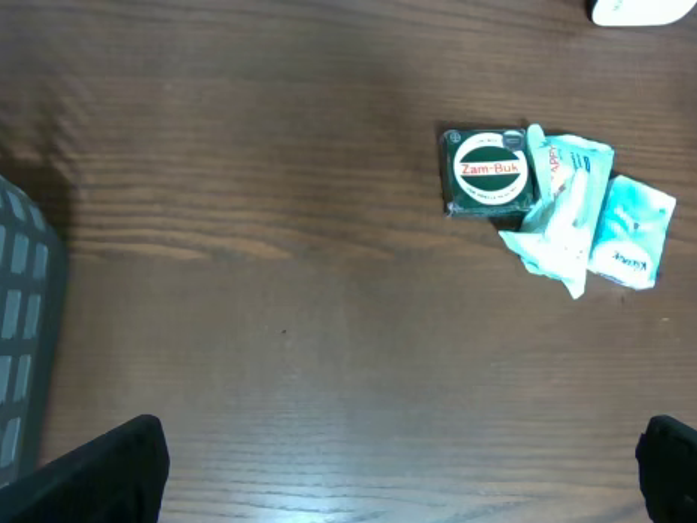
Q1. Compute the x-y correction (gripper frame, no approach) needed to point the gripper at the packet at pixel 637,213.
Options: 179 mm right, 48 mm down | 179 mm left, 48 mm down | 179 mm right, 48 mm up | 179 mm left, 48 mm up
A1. 179 mm right, 48 mm down

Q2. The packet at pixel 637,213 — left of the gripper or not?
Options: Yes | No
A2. No

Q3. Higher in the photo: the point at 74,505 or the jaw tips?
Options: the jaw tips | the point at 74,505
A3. the jaw tips

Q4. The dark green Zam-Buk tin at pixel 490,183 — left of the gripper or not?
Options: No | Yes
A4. No

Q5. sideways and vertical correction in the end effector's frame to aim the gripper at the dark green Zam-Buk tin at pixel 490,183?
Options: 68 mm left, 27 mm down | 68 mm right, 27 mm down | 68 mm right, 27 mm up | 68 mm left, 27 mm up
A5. 68 mm right, 27 mm down

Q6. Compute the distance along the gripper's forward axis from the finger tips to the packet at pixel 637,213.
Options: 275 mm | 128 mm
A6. 275 mm

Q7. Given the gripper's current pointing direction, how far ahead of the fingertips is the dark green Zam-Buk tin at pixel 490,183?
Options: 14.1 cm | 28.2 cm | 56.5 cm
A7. 28.2 cm

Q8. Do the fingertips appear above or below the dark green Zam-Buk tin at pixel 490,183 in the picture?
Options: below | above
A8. below

